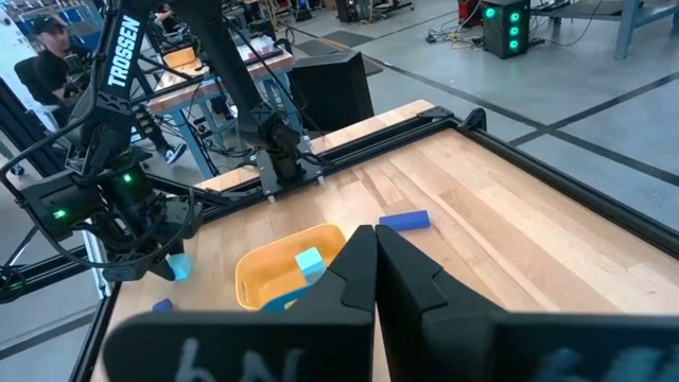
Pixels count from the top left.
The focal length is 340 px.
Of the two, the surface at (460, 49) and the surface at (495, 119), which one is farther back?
The surface at (460, 49).
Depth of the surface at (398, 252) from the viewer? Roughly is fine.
0.1m.
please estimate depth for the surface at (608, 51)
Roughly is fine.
2.9m.
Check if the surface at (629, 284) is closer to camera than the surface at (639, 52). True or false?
True.
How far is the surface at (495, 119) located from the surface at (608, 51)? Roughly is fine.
1.5m.
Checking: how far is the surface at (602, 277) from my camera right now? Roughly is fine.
0.4m.
